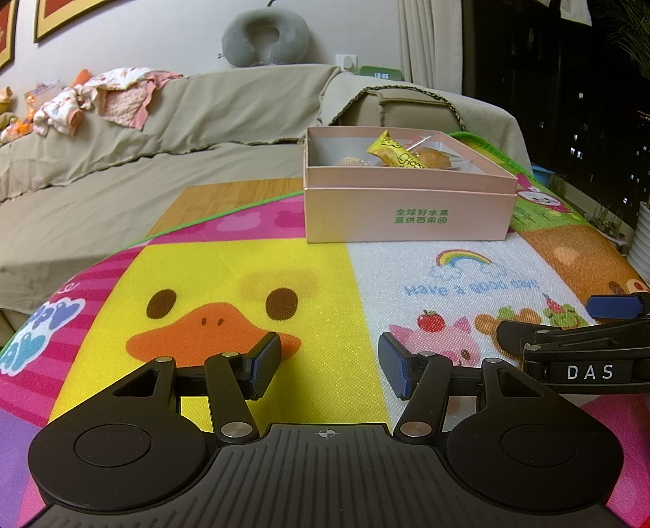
Give the depth of the spot at (x=320, y=361) relative to the camera. Measure in inches. 6.3 inches
How far is the spot at (x=323, y=84) from where the picture was taken in inches? 30.6 inches
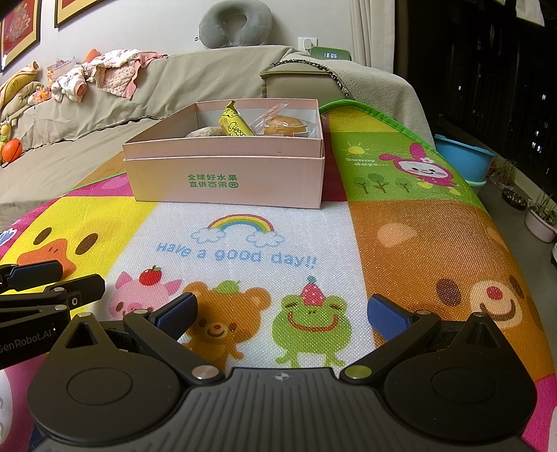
Give the depth of the spot at (x=96, y=281) relative to the camera. Measure in inches. 4.7 inches
How far is the spot at (x=126, y=296) from where the picture was taken in inches? 5.8 inches
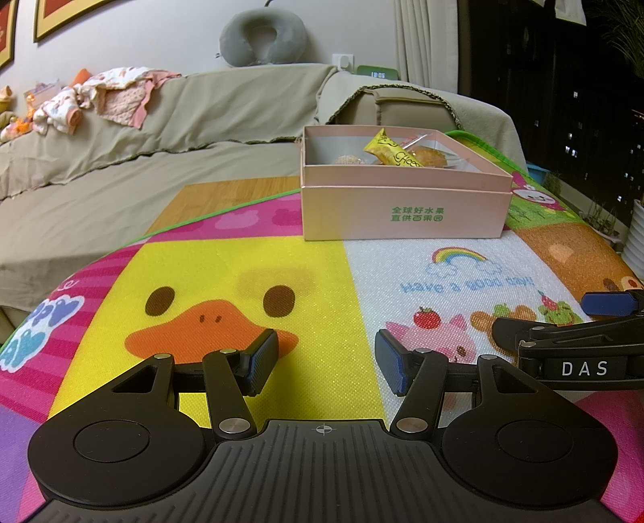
Give the depth of the spot at (x=200, y=48) relative to the camera. Measure in inches. 35.8 inches
How far is the spot at (x=502, y=208) from where the picture was taken in inches? 9.3 inches
